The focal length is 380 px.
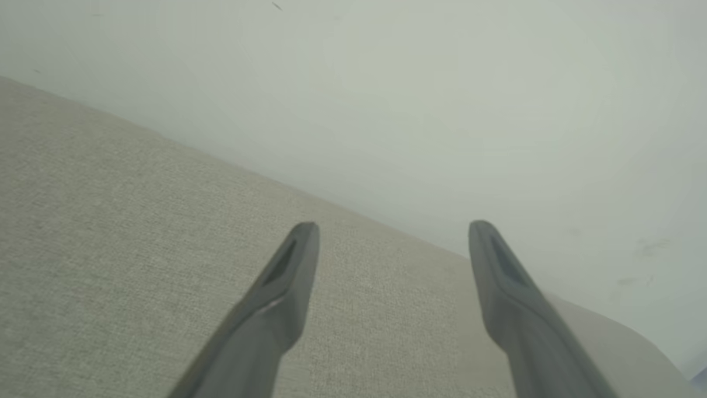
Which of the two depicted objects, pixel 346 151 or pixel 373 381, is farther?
pixel 346 151

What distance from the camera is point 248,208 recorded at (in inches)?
15.20

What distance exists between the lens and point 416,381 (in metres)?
0.286

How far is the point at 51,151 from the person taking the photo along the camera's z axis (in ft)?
1.102

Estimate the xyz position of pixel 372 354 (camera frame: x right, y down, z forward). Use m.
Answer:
(0.014, 0.120, 0.290)

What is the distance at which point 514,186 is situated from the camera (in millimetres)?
645

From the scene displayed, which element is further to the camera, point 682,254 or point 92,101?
point 682,254

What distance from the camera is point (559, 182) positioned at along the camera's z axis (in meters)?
0.642

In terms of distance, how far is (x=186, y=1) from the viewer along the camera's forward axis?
1.722ft

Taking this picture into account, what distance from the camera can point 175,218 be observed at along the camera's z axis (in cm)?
32.7

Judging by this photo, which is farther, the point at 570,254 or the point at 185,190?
the point at 570,254

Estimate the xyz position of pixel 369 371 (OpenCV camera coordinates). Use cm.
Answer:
(1.1, 12.6, 27.6)

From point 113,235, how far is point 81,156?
0.106 m

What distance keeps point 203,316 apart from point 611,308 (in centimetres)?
87.7

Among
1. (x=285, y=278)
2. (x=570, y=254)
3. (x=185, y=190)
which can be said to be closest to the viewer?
(x=285, y=278)

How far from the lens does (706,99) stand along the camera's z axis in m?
0.568

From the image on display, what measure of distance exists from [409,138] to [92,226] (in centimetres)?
43.5

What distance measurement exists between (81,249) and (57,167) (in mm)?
97

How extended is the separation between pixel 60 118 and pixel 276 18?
0.279 meters

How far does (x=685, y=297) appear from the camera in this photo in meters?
0.776

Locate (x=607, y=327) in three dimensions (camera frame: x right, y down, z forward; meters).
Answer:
(0.409, 0.209, 0.556)

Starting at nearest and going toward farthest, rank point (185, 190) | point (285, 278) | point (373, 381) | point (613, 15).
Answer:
point (285, 278)
point (373, 381)
point (185, 190)
point (613, 15)

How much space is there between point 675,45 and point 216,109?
0.719 meters
